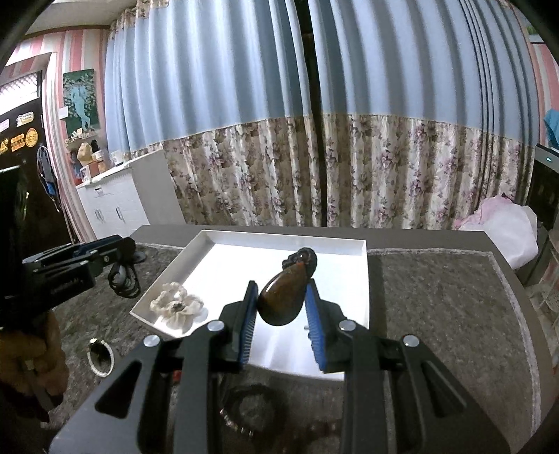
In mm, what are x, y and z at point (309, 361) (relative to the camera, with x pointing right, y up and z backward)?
(34, -155, -218)

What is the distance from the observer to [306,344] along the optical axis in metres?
0.240

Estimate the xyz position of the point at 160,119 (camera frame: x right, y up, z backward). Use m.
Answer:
(-0.949, 0.876, -1.355)

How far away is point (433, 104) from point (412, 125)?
0.233 m

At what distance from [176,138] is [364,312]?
1.759m

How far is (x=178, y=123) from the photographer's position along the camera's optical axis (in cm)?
139.9

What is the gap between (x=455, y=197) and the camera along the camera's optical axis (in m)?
1.209

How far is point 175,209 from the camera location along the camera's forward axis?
138.8 centimetres

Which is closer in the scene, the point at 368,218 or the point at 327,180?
the point at 327,180

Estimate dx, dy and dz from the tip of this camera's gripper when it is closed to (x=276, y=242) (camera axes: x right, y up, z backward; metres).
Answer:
(-0.008, 0.014, -0.276)

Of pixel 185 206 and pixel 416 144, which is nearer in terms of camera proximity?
pixel 416 144

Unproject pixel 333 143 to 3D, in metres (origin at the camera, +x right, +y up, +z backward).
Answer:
(0.332, 0.542, -1.252)

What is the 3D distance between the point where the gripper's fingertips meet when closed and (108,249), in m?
0.164

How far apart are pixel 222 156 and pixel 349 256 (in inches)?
56.07

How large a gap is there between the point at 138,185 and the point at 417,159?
176.7 centimetres

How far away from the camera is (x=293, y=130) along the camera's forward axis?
1.279 meters

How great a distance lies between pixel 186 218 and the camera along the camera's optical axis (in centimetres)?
159.0

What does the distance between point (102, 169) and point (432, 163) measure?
8.168ft

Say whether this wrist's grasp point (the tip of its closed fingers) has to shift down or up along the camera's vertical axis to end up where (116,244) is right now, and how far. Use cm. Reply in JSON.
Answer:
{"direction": "up", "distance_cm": 2.2}

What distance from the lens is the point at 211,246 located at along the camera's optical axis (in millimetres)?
447

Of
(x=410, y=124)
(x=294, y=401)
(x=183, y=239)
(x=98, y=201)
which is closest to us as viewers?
(x=294, y=401)

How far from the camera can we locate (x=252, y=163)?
1.491 m

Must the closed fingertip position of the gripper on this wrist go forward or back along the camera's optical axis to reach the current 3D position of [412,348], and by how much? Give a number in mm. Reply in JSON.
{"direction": "back", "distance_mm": 69}

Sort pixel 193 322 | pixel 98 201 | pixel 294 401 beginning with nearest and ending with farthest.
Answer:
pixel 294 401 < pixel 193 322 < pixel 98 201

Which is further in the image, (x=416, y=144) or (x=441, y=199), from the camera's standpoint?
(x=441, y=199)

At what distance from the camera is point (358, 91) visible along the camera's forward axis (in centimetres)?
107.3

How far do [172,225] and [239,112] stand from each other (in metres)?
1.064
